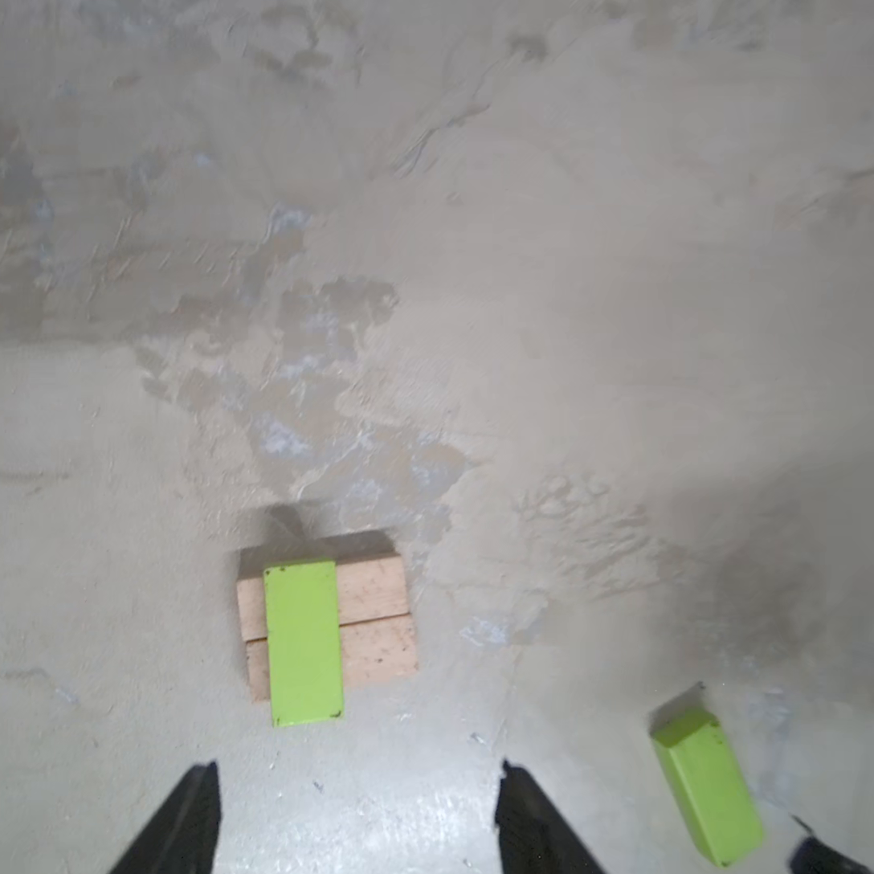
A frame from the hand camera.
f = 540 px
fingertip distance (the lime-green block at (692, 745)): 25 centimeters.
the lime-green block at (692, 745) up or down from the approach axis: Down.
